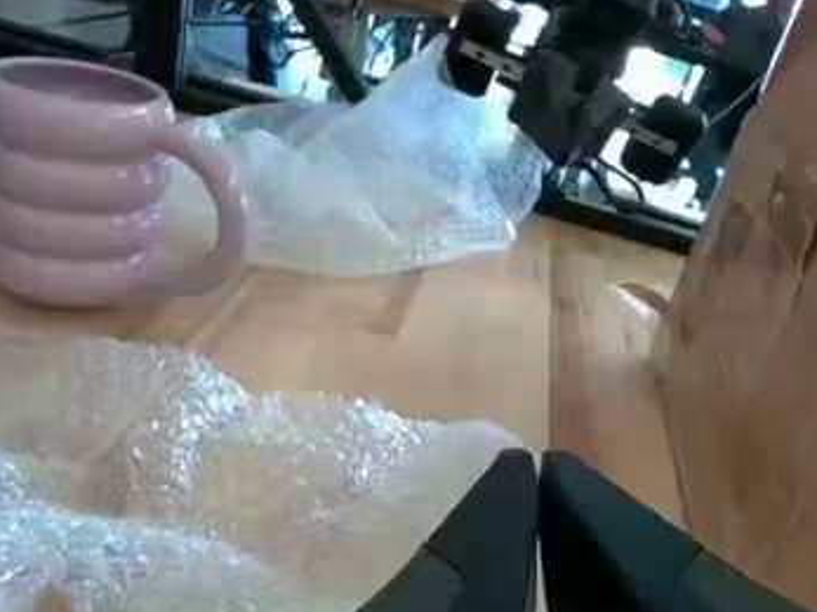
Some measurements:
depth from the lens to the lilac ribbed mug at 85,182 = 14 inches.
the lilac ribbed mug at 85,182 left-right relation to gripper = Left.
